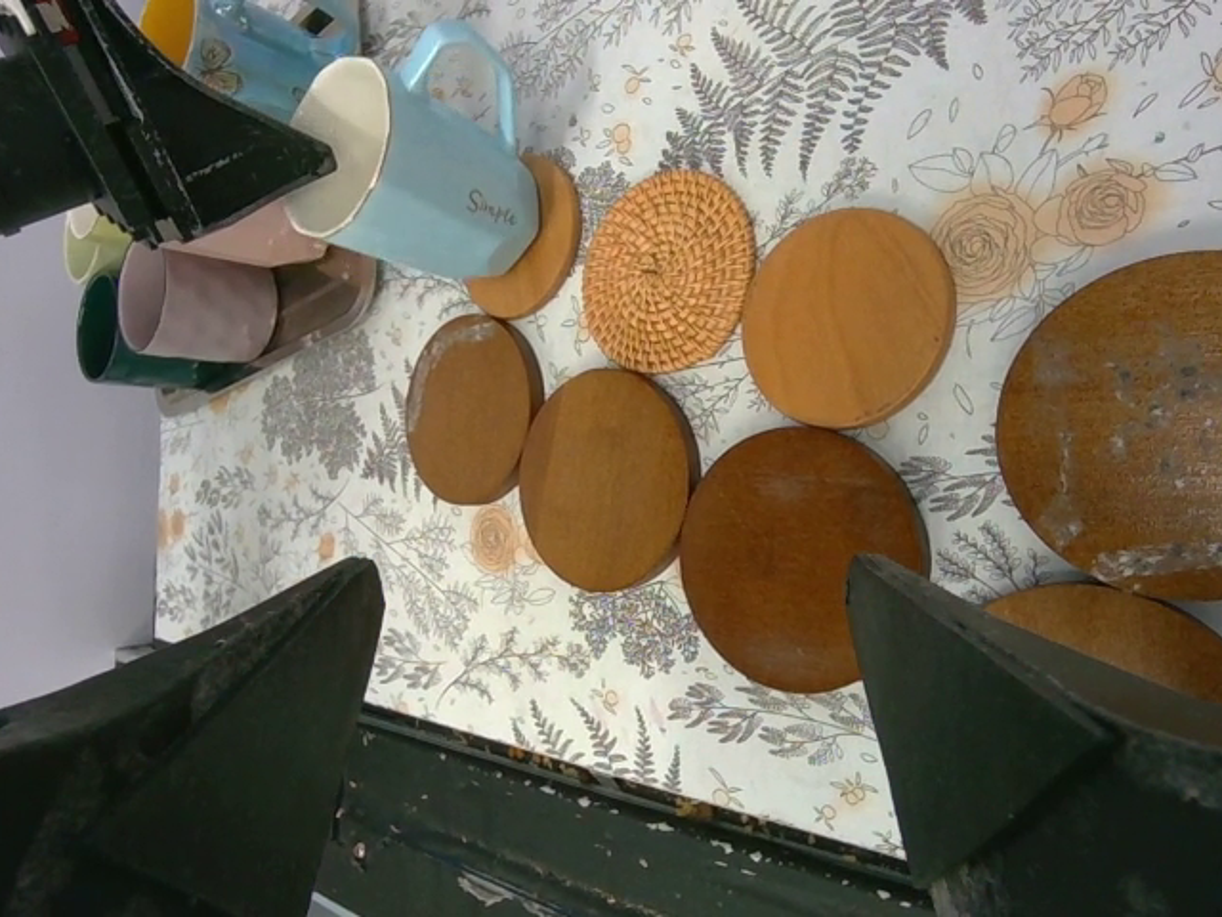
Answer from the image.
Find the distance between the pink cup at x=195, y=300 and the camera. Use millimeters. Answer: 578 mm
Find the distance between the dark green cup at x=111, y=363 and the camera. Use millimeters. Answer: 626 mm
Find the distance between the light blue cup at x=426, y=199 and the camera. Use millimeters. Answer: 370 mm
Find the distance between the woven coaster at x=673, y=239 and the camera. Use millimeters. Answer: 392 mm
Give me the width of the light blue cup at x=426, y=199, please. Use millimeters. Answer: 108 mm
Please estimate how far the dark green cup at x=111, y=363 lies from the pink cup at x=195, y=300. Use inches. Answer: 4.3 in
